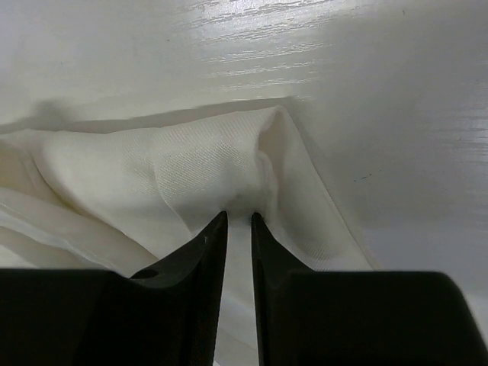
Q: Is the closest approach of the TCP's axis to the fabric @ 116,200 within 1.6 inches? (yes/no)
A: no
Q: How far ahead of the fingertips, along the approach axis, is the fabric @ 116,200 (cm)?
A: 1.9 centimetres
